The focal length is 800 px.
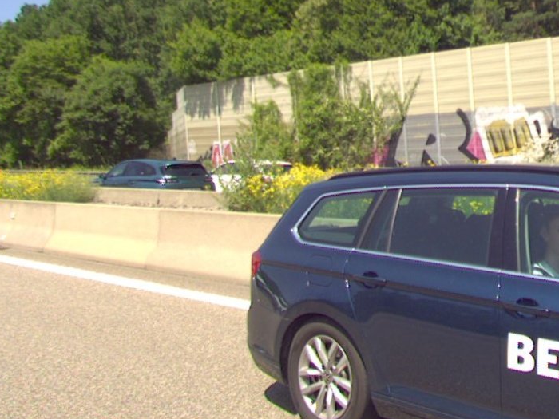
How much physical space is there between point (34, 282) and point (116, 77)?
53.2 m

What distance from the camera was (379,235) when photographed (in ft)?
18.0

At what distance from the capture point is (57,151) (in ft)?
247

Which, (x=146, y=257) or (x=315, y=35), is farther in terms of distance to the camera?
(x=315, y=35)

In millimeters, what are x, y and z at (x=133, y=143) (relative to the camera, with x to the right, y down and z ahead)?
(-10423, -4843, 62072)

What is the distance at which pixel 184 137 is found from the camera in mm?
52738

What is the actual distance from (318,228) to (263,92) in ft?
129

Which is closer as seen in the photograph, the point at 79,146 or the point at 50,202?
the point at 50,202

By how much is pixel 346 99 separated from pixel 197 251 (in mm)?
28123

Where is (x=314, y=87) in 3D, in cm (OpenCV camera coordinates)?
(178, -597, 4017)

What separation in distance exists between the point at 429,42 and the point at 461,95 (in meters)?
6.04

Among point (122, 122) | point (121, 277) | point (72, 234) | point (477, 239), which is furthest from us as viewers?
point (122, 122)

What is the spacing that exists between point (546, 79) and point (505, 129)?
274cm

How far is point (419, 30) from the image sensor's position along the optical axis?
3794 cm

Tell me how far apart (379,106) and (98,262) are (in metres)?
25.2

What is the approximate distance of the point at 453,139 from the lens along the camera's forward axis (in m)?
32.9

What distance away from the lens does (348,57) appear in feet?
132

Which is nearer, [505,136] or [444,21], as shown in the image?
[505,136]

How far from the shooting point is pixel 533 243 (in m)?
4.74

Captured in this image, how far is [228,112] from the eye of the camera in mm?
47247

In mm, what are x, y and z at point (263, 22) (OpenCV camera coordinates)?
(-844, -10580, 46844)

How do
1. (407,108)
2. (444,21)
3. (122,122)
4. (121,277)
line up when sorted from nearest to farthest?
(121,277) < (407,108) < (444,21) < (122,122)

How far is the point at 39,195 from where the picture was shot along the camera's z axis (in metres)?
16.6
